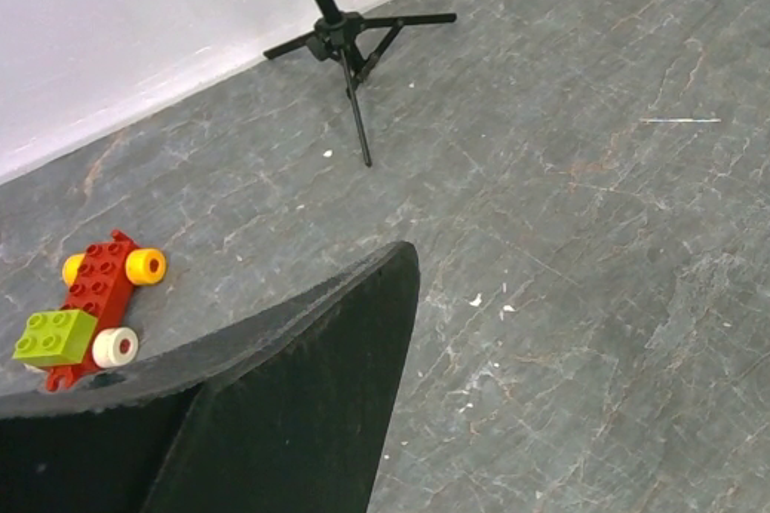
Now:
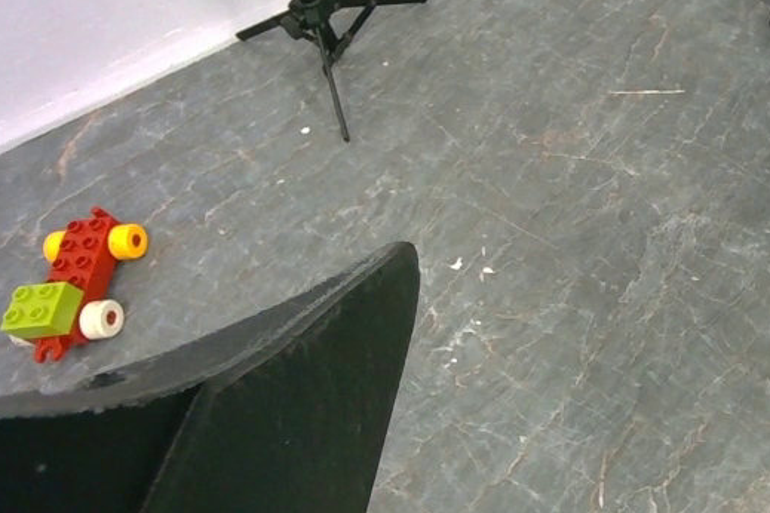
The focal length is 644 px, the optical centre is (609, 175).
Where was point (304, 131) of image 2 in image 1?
[327, 154]
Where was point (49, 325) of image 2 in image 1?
[61, 354]
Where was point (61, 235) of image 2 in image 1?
[80, 258]
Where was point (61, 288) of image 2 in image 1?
[75, 316]
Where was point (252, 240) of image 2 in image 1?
[270, 268]
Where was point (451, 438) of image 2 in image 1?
[464, 490]
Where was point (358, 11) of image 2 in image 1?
[385, 31]
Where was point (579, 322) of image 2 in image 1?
[602, 368]
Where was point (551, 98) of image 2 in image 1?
[579, 125]
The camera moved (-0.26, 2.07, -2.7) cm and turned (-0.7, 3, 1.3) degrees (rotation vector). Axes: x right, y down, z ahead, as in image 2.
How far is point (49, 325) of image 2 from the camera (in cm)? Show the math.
In image 1: (61, 354)
Lens distortion: too large to triangulate
Depth by eye ≈ 42.7 cm
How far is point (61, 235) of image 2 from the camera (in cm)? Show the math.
In image 1: (80, 258)
Lens distortion: too large to triangulate
Depth by eye ≈ 48.5 cm
